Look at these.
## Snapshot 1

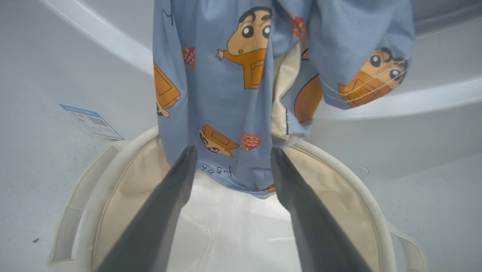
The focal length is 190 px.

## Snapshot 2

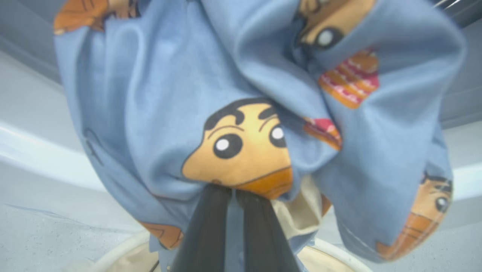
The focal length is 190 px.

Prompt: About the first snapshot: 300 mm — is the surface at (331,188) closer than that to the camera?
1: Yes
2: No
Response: 1: Yes

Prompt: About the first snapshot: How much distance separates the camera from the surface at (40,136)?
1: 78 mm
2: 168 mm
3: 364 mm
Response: 3: 364 mm

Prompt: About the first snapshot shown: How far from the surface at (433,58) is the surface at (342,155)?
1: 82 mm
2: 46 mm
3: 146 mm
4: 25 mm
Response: 3: 146 mm

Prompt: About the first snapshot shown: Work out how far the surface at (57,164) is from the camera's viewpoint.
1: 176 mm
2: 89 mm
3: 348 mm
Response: 3: 348 mm

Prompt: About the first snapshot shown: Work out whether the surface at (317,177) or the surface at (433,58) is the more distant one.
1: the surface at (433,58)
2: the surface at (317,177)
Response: 2: the surface at (317,177)

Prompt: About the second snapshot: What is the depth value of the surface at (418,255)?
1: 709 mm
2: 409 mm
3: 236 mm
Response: 2: 409 mm

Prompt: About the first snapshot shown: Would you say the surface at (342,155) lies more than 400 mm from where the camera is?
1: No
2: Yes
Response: 1: No

